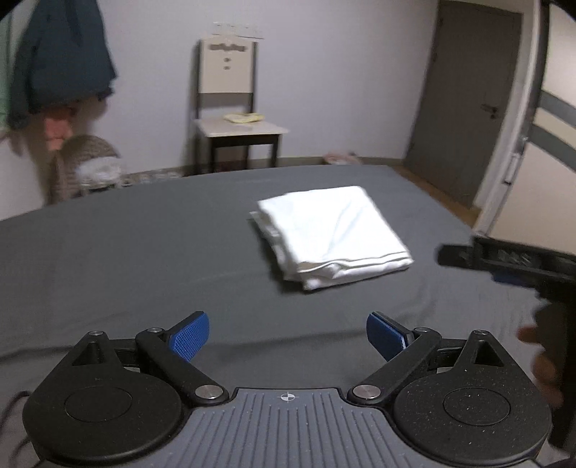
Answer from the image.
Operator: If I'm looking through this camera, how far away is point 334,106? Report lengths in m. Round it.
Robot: 1.9 m.
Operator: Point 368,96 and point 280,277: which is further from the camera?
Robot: Point 368,96.
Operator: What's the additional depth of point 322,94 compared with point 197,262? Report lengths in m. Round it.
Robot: 1.4 m.
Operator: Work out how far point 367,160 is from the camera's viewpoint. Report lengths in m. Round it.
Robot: 2.4 m.
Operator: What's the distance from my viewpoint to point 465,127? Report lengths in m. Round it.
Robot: 1.8 m.
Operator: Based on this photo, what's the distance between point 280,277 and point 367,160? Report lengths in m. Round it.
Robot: 2.3 m.
